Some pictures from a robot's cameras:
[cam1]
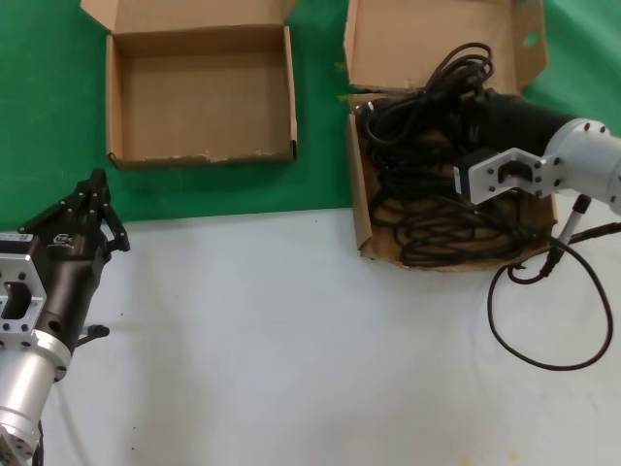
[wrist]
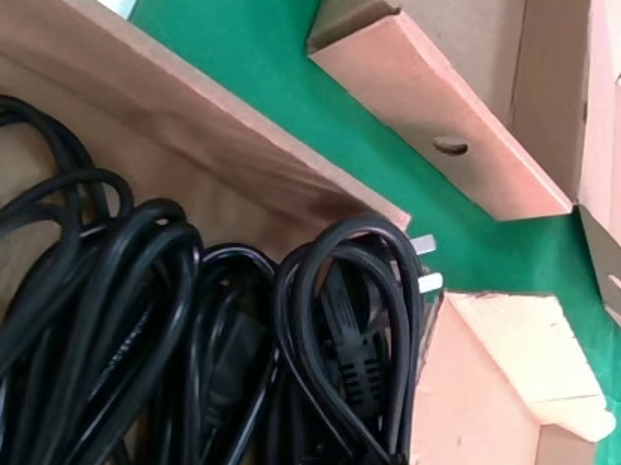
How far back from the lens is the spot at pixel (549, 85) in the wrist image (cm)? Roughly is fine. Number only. 38
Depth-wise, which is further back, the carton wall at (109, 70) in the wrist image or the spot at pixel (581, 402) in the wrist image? spot at pixel (581, 402) in the wrist image
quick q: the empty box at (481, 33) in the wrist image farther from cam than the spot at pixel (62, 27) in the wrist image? Yes
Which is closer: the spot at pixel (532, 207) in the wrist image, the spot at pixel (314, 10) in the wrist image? spot at pixel (314, 10) in the wrist image
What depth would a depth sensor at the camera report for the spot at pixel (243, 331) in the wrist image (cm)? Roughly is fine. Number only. 20
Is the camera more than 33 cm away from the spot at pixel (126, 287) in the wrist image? No
